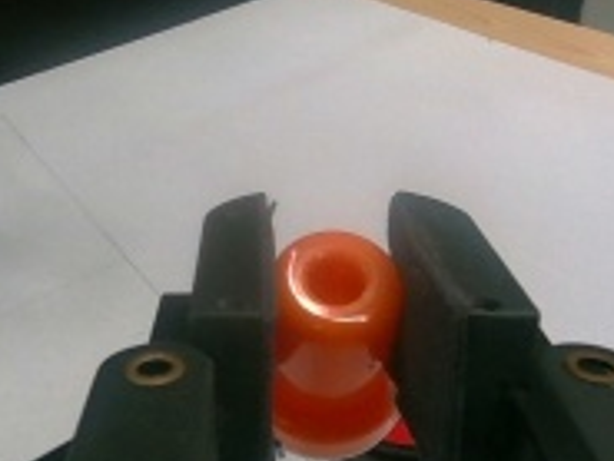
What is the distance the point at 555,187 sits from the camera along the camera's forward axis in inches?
13.62

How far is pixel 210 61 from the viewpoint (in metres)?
0.498

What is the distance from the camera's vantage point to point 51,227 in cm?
35.3

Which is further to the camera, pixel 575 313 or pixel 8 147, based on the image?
pixel 8 147

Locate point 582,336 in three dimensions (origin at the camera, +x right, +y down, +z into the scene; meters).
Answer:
(0.100, 0.039, 0.269)

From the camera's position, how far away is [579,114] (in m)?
0.399

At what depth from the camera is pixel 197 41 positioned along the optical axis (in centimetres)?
52.8

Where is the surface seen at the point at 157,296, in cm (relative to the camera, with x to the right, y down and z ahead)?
(-6.4, 2.8, 30.6)

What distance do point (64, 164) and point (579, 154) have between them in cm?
27.5

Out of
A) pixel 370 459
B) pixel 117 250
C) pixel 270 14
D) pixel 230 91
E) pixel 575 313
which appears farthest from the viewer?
pixel 270 14

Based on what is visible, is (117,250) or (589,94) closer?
(117,250)

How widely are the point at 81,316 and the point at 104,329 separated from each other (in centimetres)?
1.5

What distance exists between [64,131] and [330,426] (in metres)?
0.383

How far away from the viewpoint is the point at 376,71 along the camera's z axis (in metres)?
0.464

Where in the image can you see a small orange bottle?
(333,316)

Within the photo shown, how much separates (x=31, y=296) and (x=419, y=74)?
0.271 metres

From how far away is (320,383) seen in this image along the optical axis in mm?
95

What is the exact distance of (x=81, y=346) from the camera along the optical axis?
285mm
